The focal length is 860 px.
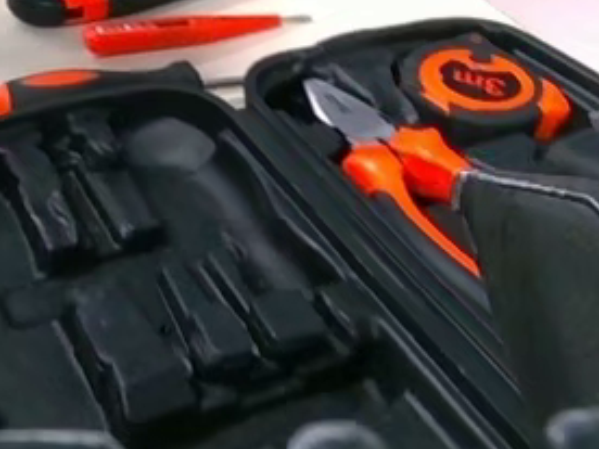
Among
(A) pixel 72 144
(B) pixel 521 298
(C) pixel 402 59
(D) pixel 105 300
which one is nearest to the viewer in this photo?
(B) pixel 521 298

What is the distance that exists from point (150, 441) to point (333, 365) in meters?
0.057

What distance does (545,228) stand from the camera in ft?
0.288

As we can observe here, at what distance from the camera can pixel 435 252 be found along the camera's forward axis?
10.95 inches

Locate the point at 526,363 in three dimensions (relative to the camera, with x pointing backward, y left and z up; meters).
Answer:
(-0.095, -0.023, -0.014)

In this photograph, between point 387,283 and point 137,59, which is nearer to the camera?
point 387,283

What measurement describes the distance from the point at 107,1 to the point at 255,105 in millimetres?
146

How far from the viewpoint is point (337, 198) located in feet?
0.972

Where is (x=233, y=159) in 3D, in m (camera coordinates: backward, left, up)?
(-0.317, 0.025, 0.024)

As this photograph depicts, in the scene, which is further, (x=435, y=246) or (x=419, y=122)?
(x=419, y=122)

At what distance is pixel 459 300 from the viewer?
0.263 m

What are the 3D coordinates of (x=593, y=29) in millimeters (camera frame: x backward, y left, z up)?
(-480, -152, 104)

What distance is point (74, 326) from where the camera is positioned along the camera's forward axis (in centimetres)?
25.1

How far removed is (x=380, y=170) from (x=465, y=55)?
10.1 cm

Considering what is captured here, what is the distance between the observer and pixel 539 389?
0.092m

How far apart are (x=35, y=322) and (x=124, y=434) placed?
0.052 m

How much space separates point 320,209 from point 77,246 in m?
0.081

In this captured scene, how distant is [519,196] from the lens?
0.298 feet

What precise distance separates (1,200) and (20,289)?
4.9cm

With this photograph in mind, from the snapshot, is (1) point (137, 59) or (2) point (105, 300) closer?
(2) point (105, 300)

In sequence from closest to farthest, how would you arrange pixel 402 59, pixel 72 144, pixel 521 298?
pixel 521 298 < pixel 72 144 < pixel 402 59

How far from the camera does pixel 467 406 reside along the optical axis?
24.1 cm

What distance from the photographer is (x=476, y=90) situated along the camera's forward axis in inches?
14.29
